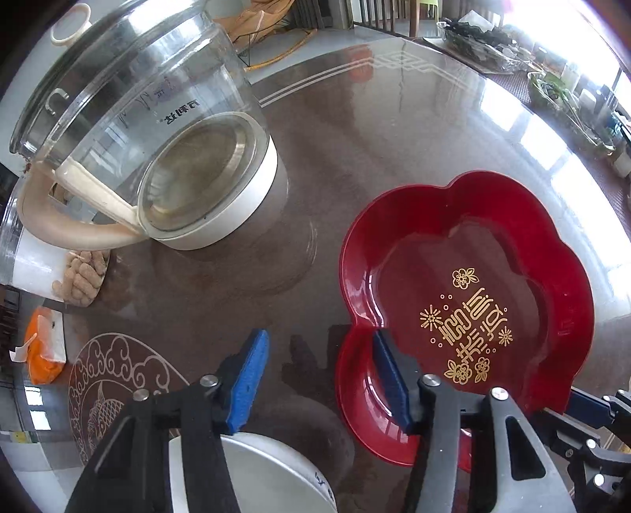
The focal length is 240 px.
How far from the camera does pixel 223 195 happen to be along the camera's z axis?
0.159 m

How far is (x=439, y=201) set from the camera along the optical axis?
126mm

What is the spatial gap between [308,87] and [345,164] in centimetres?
14.2

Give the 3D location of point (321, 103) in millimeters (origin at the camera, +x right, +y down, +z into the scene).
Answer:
(2, -178, 213)

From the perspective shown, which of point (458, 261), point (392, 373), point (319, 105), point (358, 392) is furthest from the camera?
point (319, 105)

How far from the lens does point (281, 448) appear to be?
0.295ft

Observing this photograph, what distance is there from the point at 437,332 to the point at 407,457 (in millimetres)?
75

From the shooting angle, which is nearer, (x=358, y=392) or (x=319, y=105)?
(x=358, y=392)

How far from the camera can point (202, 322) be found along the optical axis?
16.4 cm

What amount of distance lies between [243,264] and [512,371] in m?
0.204

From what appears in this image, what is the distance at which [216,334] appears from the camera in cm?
16.0

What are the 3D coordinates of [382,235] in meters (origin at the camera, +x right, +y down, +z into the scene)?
(0.037, -0.021, 0.137)

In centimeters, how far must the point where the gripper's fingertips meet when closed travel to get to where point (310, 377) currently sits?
3.3

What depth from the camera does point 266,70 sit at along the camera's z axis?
0.858ft

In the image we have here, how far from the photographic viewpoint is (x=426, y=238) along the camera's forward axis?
143mm

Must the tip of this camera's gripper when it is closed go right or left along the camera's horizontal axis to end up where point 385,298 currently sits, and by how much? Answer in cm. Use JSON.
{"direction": "right", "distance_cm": 3.9}

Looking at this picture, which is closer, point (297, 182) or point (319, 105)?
point (297, 182)

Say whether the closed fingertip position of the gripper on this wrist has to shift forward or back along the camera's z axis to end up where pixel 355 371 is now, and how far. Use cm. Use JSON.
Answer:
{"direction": "back", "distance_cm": 1.8}

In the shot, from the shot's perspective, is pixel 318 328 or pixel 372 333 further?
pixel 318 328

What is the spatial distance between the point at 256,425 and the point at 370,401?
8.1cm

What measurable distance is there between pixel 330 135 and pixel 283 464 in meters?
0.237

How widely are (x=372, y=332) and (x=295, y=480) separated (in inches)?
3.21

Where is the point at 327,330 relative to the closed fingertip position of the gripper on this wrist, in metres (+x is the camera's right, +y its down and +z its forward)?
(0.005, 0.002, 0.018)

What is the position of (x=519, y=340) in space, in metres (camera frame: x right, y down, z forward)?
(0.133, 0.046, 0.116)

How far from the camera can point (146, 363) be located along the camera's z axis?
0.534 feet

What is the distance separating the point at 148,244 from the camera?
0.198 metres

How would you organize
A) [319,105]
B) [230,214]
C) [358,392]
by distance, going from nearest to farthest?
[358,392] < [230,214] < [319,105]
